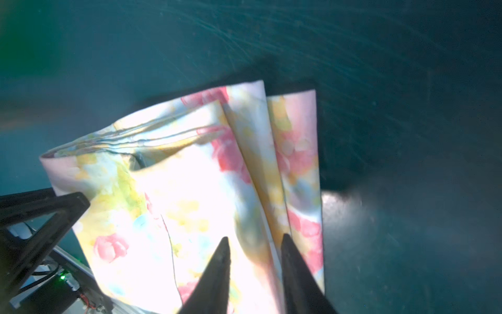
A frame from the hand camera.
**Robot, is the cloth @ column 182, row 174 under 6 in from your finger tips?**
yes

